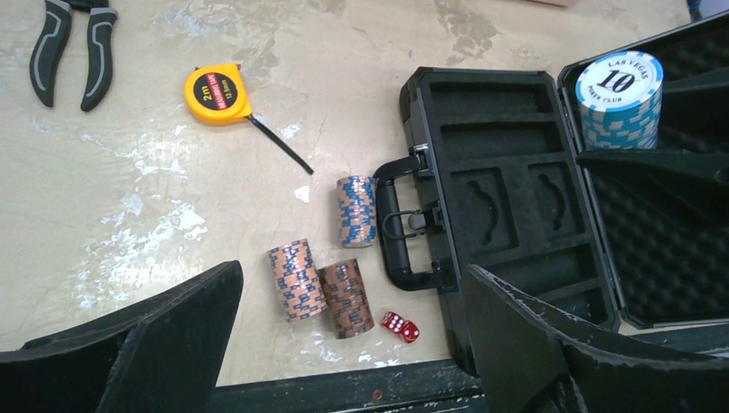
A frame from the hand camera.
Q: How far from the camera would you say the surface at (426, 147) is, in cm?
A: 39.0 cm
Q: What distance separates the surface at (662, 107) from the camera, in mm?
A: 222 mm
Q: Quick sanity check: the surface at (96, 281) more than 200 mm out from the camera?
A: Yep
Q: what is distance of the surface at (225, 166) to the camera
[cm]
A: 36.7 cm
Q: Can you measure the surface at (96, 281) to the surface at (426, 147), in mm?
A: 328 mm
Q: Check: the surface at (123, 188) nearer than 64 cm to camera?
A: Yep
